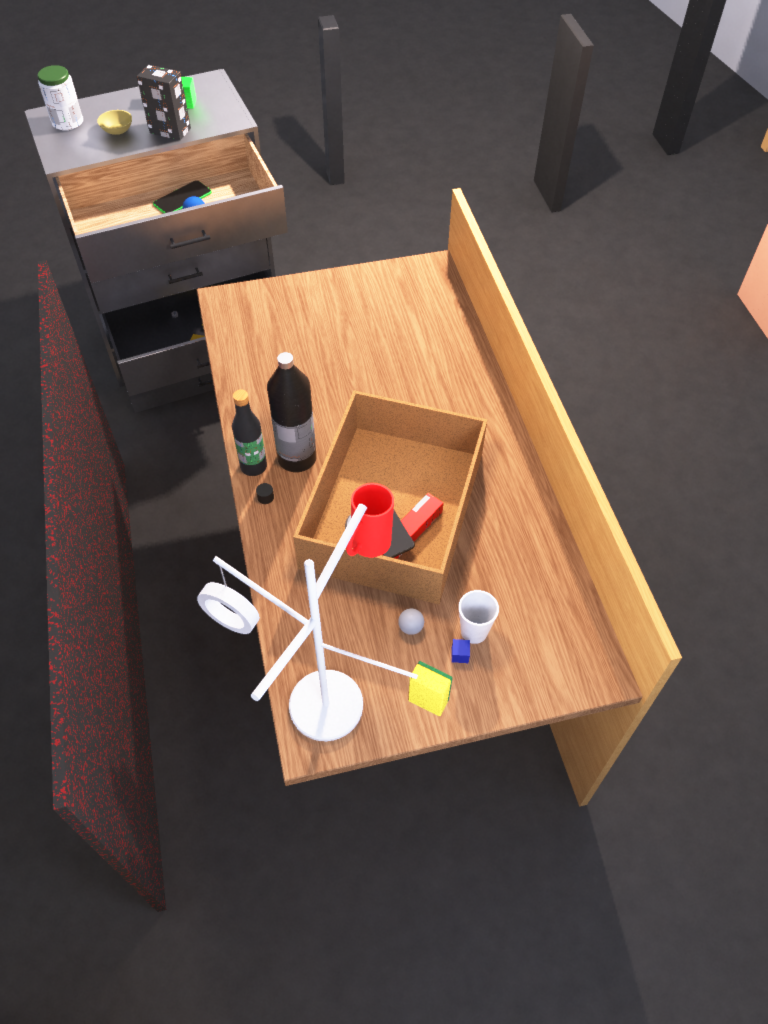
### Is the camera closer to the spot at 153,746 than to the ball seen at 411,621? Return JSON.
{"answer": false}

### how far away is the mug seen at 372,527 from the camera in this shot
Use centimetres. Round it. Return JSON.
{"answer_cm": 139}

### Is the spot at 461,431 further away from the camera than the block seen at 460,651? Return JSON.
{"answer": true}

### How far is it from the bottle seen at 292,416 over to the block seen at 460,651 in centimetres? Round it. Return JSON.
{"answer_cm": 58}

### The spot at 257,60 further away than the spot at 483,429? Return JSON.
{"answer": true}

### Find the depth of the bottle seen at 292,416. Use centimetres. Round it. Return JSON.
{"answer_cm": 181}

